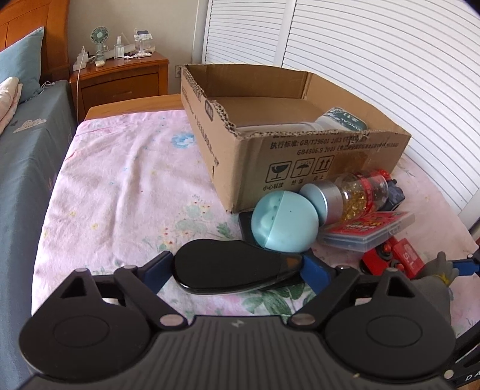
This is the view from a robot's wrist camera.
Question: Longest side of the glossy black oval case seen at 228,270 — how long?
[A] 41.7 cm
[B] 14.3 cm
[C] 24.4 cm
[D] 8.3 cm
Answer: [D] 8.3 cm

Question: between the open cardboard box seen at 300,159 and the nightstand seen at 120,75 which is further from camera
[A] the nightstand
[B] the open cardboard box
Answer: [A] the nightstand

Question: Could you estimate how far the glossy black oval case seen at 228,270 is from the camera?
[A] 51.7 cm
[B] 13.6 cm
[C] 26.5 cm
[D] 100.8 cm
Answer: [B] 13.6 cm

